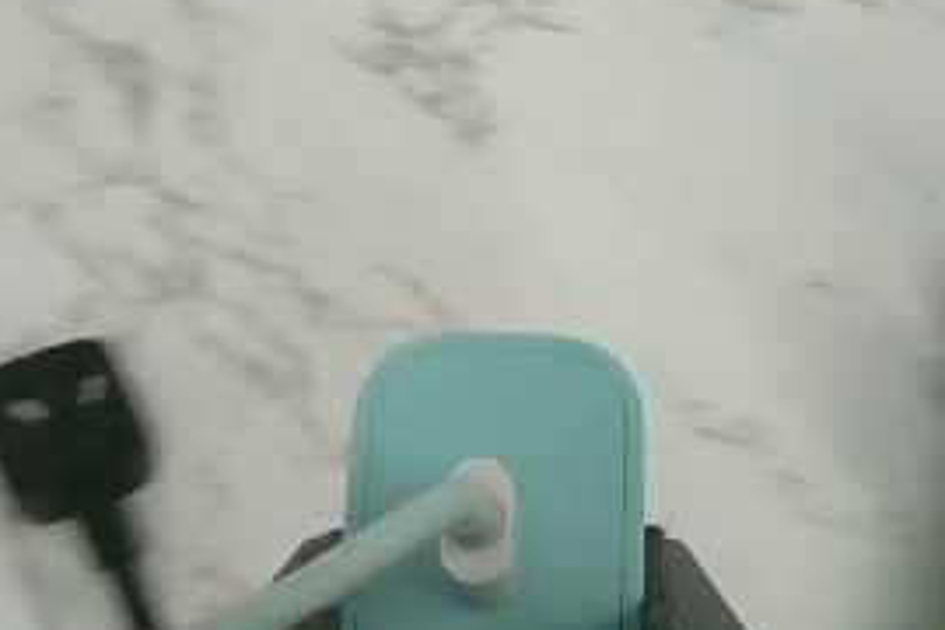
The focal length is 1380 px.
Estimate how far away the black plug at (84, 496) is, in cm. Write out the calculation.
True span: about 2.9 cm
Edge pixels: (30, 520), (153, 467)
Span in the image = sqrt((153 - 30)^2 + (520 - 467)^2) = 134 px
Depth = focal length * true span / span in the image = 1380 * 2.9 / 134 = 29.9 cm
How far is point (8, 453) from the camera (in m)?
0.30
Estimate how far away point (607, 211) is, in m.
0.38
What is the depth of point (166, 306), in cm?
34.2
